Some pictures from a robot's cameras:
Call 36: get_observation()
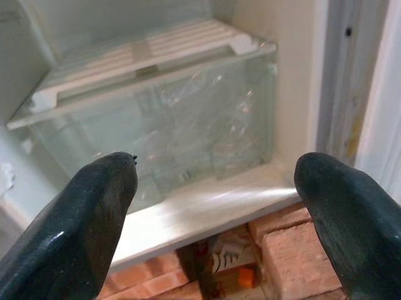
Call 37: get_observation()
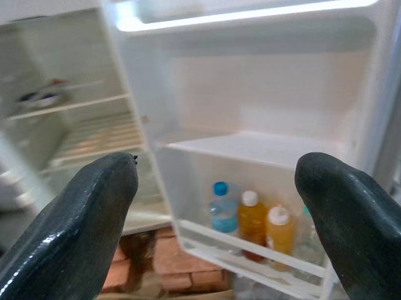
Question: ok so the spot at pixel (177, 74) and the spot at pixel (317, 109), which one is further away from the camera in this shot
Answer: the spot at pixel (177, 74)

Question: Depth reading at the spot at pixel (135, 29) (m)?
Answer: 0.365 metres

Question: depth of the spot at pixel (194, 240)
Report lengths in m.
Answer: 0.634 metres

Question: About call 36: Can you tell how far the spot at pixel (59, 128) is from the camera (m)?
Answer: 0.335 metres

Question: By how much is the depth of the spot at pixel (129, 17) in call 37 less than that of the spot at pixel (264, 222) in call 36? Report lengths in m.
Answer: 0.070 metres

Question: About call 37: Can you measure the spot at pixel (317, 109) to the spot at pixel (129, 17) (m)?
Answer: 0.302 metres

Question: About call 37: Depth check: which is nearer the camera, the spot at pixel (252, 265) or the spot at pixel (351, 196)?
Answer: the spot at pixel (351, 196)

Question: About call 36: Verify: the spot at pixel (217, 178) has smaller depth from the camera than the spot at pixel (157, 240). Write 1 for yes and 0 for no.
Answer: 0

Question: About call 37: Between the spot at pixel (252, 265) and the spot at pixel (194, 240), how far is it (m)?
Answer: 0.149 metres

